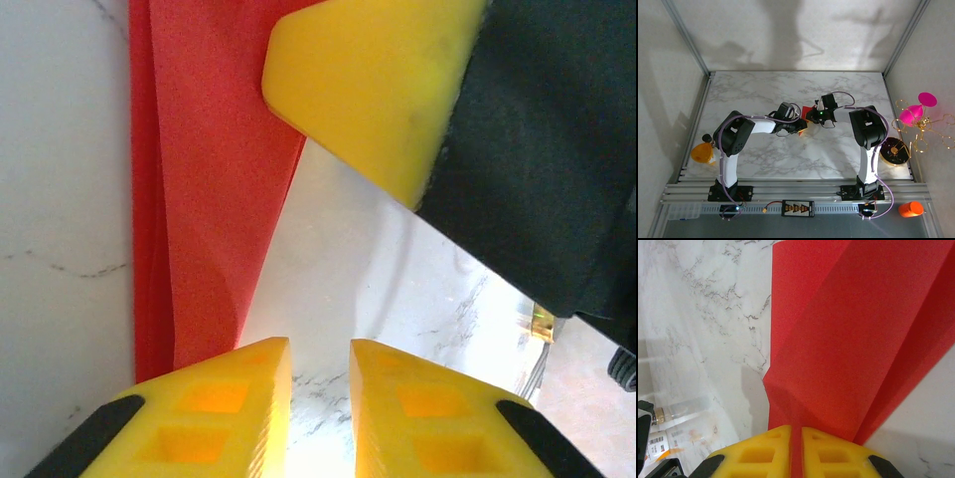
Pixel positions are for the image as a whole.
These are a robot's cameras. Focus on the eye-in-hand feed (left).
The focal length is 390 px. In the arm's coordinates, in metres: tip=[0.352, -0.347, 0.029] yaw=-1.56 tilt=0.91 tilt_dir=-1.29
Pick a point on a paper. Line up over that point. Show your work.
Paper: pixel (199, 200)
Where the gripper would land: (275, 335)
Error right in the image ≈ -0.021 m
Error up in the image ≈ 0.041 m
Image right, in the arm's axes = (cos(yaw), sin(yaw)) = (cos(-1.56), sin(-1.56)) = (0.011, -1.000)
Image up, in the arm's axes = (-sin(yaw), cos(yaw)) = (1.000, 0.011)
Move = error right × image right + error up × image up = -0.021 × (0.011, -1.000) + 0.041 × (1.000, 0.011) = (0.041, 0.021) m
Goal = tip + move = (0.352, -0.347) + (0.041, 0.021) = (0.393, -0.326) m
Distance to move = √(0.041² + 0.021²) = 0.046 m
Already lined up (within 0.02 m)? 0.046 ≥ 0.02, so no
